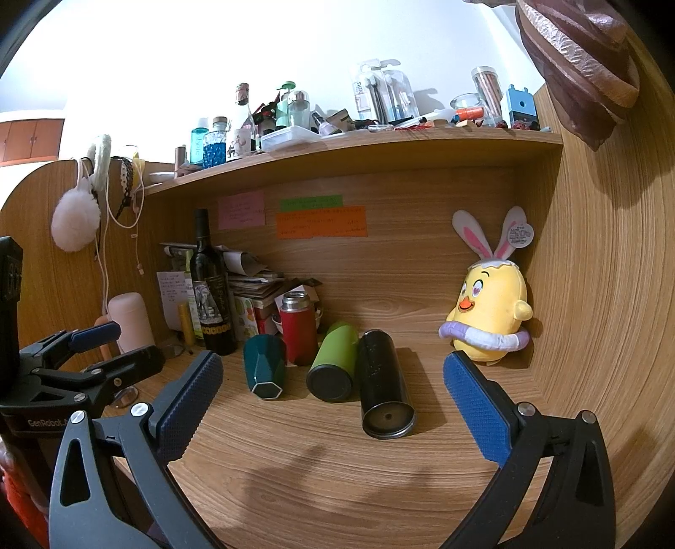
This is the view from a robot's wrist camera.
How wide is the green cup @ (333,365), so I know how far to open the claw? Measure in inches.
Roughly 2.4 inches
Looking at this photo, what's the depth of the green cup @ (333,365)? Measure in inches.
Roughly 13.4 inches
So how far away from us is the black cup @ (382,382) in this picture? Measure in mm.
Roughly 296 millimeters
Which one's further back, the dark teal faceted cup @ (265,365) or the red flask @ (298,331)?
The red flask
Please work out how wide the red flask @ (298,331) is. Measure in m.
Roughly 0.061 meters
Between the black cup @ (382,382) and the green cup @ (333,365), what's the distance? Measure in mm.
Roughly 74 millimeters
